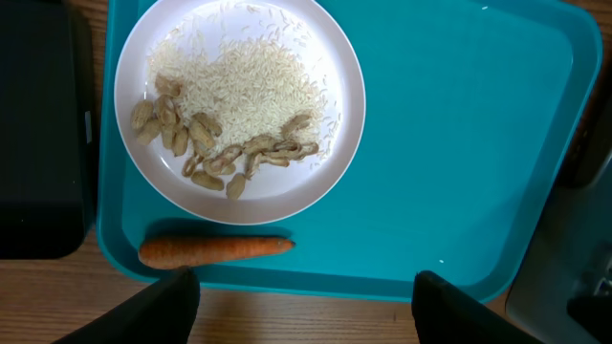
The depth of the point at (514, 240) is 333 mm.
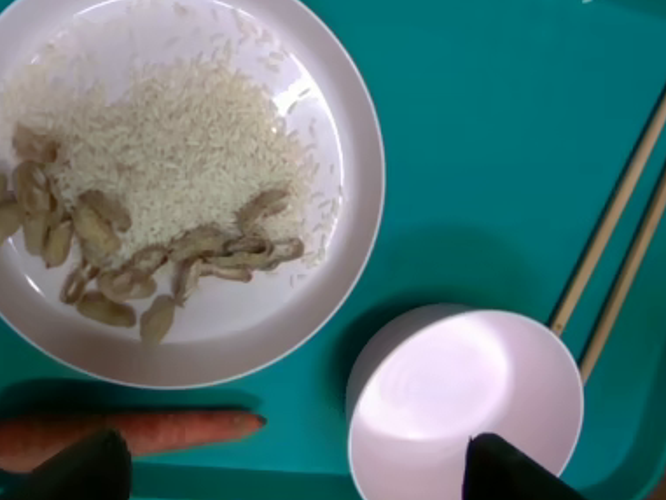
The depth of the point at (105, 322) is 256 mm.
